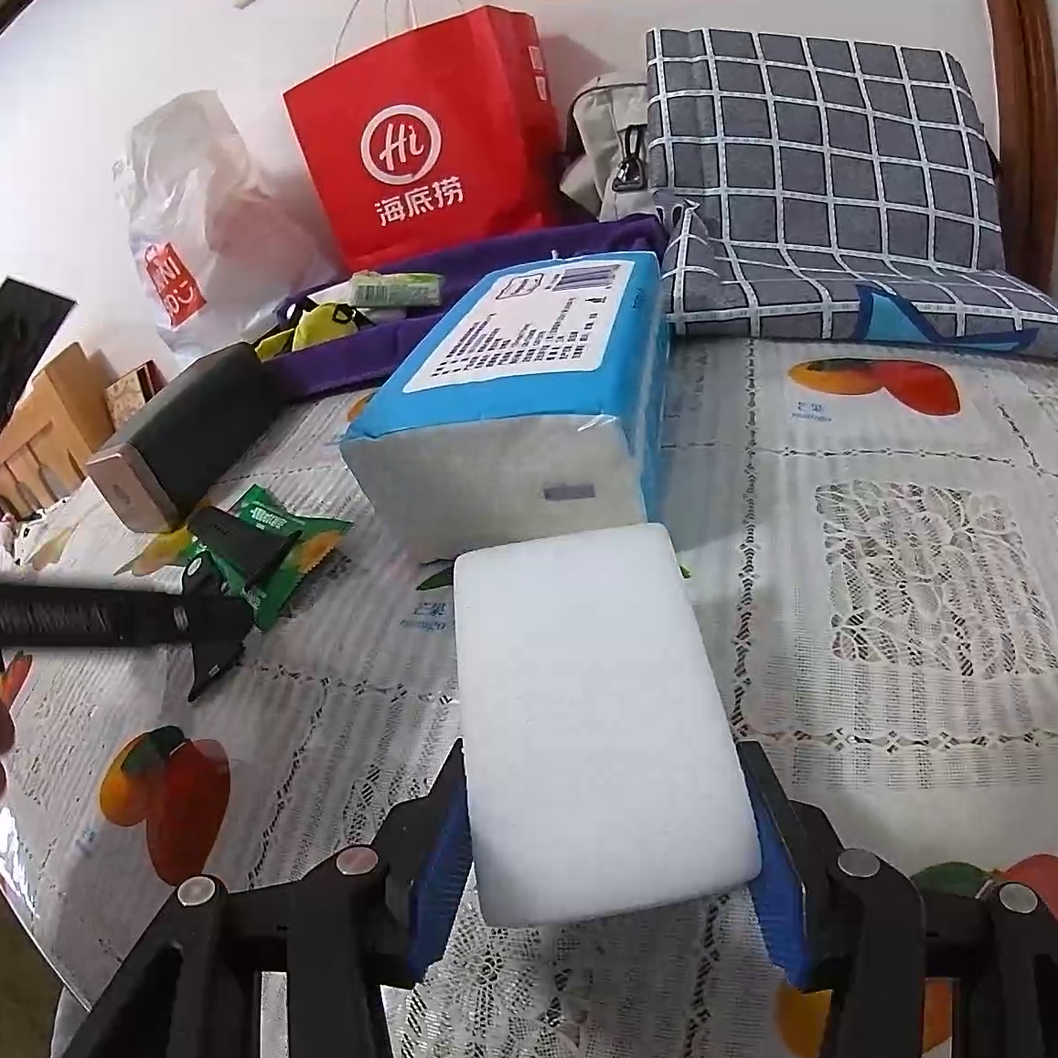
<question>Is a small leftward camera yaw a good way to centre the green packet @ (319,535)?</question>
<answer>yes</answer>
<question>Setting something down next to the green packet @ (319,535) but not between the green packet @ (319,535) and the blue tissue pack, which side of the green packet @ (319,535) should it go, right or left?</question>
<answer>left</answer>
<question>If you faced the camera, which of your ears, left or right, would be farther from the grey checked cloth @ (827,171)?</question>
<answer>right</answer>
